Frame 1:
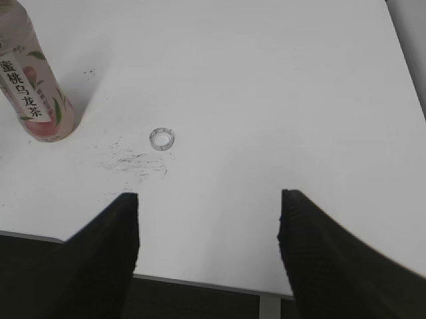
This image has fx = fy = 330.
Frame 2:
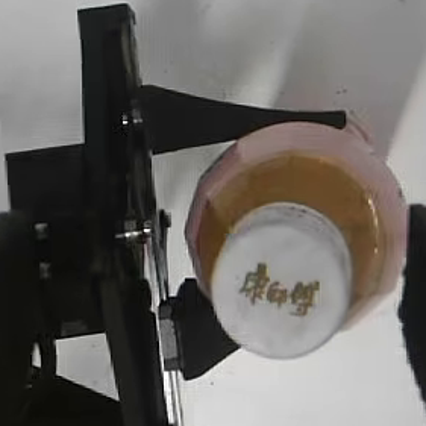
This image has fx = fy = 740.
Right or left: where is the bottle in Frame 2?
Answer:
right
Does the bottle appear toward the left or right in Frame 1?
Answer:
left
